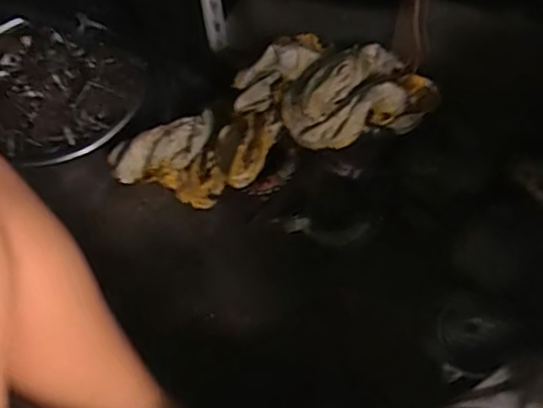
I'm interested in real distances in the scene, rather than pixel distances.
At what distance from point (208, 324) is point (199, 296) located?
0.131 ft

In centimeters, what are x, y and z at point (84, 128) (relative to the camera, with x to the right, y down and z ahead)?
(-25.8, -10.4, 80.2)

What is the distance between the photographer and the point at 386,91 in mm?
699

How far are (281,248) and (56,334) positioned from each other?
404mm

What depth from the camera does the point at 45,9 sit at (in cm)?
93.2

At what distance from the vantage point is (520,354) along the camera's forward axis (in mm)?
672

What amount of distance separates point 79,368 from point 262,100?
0.435 m

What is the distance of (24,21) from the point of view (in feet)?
2.847

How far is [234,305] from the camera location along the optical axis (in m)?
0.775

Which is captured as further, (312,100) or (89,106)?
(89,106)

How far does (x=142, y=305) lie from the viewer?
769 mm

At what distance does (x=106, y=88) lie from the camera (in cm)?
80.1

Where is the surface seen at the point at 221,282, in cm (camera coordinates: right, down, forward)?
(-6.7, 10.5, 78.7)

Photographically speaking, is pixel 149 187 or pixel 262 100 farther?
pixel 149 187

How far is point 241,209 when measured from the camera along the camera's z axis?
0.816 m

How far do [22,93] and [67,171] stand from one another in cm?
12.9

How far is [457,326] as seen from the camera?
0.701 metres

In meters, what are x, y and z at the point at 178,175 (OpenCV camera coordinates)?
(-0.132, -0.041, 0.830)

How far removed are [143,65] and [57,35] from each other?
0.423ft

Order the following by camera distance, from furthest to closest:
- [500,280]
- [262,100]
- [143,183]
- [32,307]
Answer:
[143,183], [262,100], [500,280], [32,307]

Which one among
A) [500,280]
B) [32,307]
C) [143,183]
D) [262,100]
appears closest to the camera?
[32,307]

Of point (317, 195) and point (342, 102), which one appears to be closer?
point (342, 102)

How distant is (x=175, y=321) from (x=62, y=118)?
1.043ft
